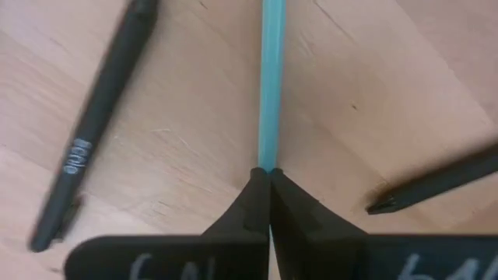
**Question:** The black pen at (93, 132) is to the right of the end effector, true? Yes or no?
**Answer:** no

